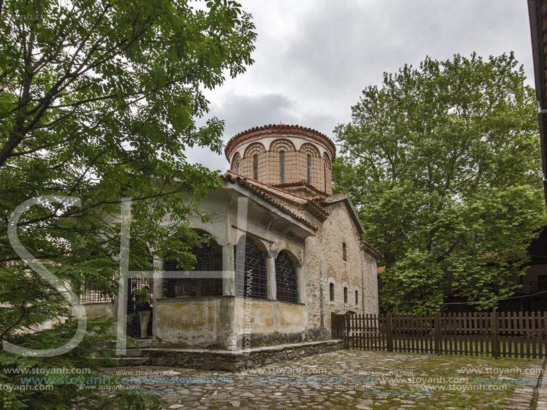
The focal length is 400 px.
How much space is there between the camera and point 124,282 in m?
6.30

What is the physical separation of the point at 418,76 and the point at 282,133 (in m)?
9.59

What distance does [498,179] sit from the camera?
19134 mm

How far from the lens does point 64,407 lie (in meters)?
3.06

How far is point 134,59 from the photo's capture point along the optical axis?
3802mm

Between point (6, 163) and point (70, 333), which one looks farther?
point (6, 163)

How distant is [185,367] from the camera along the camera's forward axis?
8.14m

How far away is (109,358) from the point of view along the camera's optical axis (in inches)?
148

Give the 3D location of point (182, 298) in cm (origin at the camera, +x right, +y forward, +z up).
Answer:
(-195, 871, -201)

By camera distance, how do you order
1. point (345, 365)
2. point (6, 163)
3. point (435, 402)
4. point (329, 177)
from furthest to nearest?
point (329, 177) > point (345, 365) > point (435, 402) > point (6, 163)

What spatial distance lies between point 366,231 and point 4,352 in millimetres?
17320

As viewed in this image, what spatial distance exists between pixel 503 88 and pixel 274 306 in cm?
1743

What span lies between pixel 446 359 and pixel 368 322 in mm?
3126

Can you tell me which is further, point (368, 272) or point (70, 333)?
point (368, 272)

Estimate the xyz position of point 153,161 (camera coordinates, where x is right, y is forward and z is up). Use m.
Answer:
(-1.21, 4.07, 0.44)

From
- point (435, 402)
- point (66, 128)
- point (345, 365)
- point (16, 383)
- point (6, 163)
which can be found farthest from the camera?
point (345, 365)

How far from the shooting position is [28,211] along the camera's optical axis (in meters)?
3.80

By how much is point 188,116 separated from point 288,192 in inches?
398

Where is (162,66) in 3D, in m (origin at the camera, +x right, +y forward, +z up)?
(-1.10, 4.00, 1.37)

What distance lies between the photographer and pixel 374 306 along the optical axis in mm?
19330

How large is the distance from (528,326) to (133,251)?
34.2ft

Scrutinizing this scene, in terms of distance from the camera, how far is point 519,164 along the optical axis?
18450 millimetres

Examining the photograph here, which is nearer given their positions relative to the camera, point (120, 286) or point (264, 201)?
point (120, 286)
